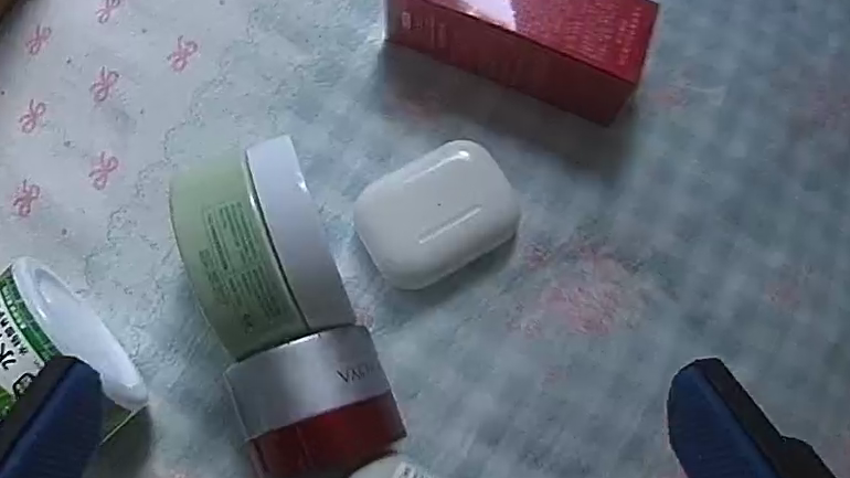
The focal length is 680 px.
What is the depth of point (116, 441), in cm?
23.0
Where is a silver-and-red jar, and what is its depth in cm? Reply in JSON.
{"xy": [320, 403], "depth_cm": 19.6}
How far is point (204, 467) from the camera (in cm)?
22.7
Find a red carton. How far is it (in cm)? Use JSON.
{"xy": [519, 17], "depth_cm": 24.7}
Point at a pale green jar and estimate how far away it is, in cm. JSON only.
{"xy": [259, 243], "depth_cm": 19.5}
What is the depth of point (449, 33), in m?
0.26
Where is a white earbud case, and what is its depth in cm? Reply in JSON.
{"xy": [436, 215], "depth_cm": 24.4}
